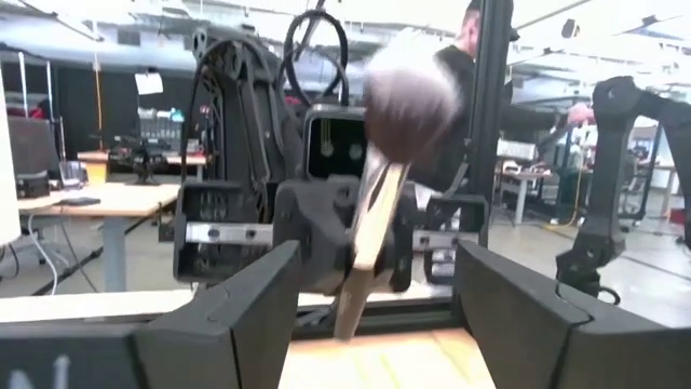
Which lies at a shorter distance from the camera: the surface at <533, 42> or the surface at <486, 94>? the surface at <486, 94>
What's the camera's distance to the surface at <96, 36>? about 12.5 ft
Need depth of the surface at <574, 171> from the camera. about 14.5 ft
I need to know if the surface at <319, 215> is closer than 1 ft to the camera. yes
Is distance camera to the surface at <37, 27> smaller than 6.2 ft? no
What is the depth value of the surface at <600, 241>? about 1.8 ft
